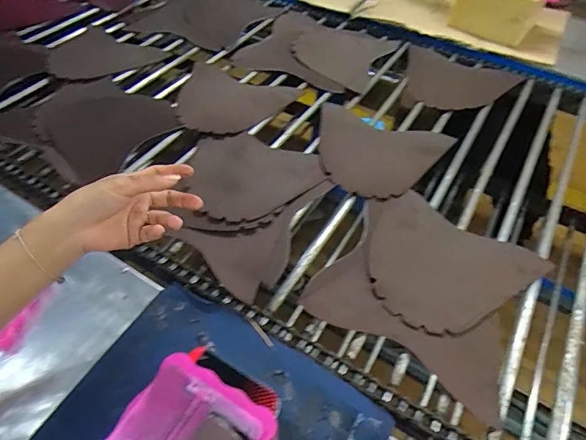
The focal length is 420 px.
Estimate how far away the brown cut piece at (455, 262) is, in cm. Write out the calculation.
Edge pixels: (368, 202), (531, 284)
True size ≈ 26.3 cm
Apparent size = √((531 - 368)² + (284 - 202)²) = 182 px
Depth = focal length × true size / apparent size = 420 × 26.3 / 182 = 60.7 cm
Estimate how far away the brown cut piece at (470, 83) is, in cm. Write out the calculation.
Edge pixels: (409, 47), (524, 80)
True size ≈ 26.4 cm
Apparent size = √((524 - 409)² + (80 - 47)²) = 120 px
Depth = focal length × true size / apparent size = 420 × 26.4 / 120 = 92.4 cm
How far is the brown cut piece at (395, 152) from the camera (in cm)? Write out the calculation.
Edge pixels: (322, 106), (455, 142)
True size ≈ 24.5 cm
Apparent size = √((455 - 322)² + (142 - 106)²) = 138 px
Depth = focal length × true size / apparent size = 420 × 24.5 / 138 = 74.6 cm
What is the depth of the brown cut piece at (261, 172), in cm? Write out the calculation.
Edge pixels: (198, 143), (323, 181)
True size ≈ 22.1 cm
Apparent size = √((323 - 198)² + (181 - 143)²) = 131 px
Depth = focal length × true size / apparent size = 420 × 22.1 / 131 = 70.9 cm
